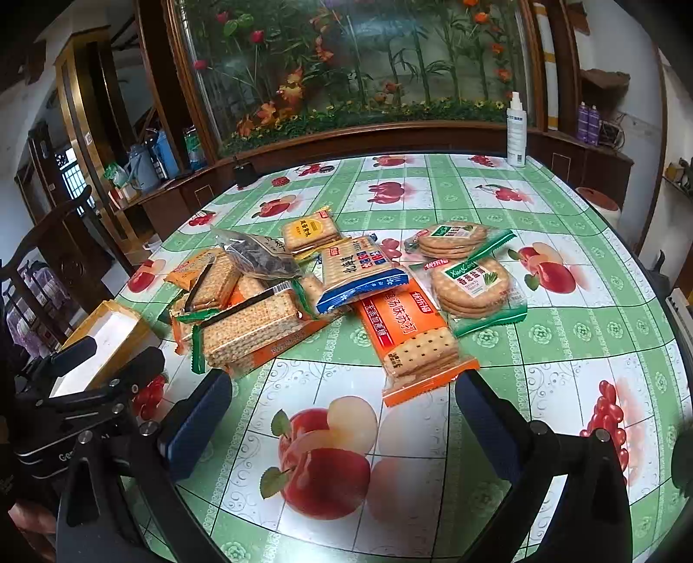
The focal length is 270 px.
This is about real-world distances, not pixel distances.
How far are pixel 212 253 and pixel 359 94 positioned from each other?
1143 mm

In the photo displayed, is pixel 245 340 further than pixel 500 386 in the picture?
Yes

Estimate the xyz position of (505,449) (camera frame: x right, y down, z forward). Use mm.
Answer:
(51, 49, 61)

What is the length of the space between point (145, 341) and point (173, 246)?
0.28 meters

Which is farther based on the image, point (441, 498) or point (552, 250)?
point (552, 250)

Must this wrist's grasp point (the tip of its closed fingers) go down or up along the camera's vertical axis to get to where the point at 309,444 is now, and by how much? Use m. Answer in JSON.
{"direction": "down", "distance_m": 0.064}

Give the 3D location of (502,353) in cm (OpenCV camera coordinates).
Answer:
(12.0, 4.6, 17.3)

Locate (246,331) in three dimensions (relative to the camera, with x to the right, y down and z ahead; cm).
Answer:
(-7.3, 2.9, 18.9)

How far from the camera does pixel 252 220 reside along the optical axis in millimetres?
440

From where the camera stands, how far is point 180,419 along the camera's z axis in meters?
0.07

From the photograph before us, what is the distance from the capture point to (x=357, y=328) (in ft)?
0.73

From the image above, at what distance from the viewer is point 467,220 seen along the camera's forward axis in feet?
1.03

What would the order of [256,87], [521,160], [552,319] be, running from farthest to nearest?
1. [256,87]
2. [521,160]
3. [552,319]

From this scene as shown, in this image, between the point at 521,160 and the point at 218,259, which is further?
the point at 521,160

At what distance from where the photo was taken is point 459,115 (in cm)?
95.7

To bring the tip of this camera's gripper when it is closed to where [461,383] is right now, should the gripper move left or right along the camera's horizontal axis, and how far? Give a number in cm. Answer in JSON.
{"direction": "right", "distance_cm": 4.9}

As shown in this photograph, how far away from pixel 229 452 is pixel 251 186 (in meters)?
0.62

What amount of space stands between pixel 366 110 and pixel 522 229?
111.1cm

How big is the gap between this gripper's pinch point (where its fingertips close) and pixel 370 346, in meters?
0.08

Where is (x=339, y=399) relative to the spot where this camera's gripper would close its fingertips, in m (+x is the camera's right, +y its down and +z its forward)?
(-0.004, 0.039, 0.048)

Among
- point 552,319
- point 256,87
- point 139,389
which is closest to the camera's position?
point 139,389

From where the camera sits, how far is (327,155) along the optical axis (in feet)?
3.84

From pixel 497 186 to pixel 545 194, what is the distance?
9.4 centimetres

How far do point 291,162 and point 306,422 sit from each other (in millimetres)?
1308

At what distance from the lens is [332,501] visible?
124 millimetres

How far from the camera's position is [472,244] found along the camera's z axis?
0.22 meters

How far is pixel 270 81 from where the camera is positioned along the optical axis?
38.33 inches
